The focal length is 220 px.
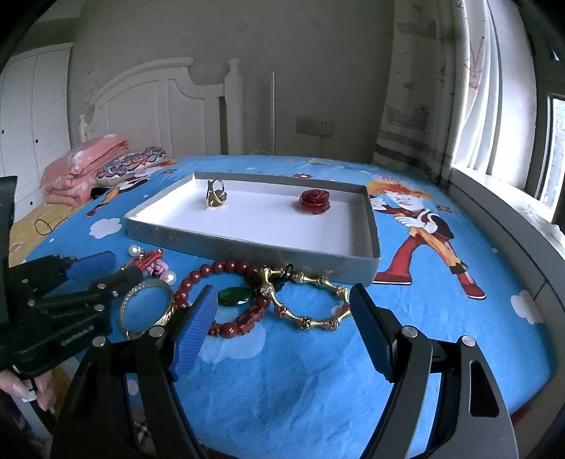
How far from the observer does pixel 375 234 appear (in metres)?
0.20

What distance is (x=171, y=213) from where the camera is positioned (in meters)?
0.30

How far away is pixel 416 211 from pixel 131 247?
1.374 ft

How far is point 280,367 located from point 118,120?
65.22 inches

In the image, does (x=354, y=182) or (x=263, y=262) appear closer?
(x=263, y=262)

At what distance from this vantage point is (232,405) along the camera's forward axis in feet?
0.32

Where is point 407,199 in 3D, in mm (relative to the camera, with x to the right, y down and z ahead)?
(232, -63, 359)

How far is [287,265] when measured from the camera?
17.7 centimetres

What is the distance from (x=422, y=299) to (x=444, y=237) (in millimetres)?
145

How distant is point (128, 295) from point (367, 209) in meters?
0.29

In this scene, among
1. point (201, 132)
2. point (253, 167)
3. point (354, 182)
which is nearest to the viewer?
point (354, 182)

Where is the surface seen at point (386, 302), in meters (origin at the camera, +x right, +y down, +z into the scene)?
(0.087, 0.059, 0.166)

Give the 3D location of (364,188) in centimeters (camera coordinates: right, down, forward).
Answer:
(11.8, -6.6, 30.1)

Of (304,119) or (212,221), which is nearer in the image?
(212,221)

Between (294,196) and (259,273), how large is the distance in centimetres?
19.0

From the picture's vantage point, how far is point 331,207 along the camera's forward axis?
1.002ft

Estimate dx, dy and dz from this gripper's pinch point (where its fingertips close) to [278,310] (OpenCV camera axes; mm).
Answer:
(-5, 19, 21)

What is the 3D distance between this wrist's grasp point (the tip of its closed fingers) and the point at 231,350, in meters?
0.06

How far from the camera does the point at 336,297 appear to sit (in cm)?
17.4

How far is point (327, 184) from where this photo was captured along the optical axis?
315mm

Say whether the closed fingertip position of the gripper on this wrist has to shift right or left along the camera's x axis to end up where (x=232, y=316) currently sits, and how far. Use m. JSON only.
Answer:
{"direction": "left", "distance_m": 0.041}

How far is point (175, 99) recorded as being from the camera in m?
0.92

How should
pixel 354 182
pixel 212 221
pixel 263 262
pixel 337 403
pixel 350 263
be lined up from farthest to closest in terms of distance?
pixel 354 182 → pixel 212 221 → pixel 263 262 → pixel 350 263 → pixel 337 403

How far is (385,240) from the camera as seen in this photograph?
0.802 feet

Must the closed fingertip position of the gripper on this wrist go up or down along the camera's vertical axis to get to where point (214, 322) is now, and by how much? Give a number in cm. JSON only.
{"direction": "down", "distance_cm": 2.9}

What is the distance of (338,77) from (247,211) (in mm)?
889

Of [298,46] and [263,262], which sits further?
[298,46]
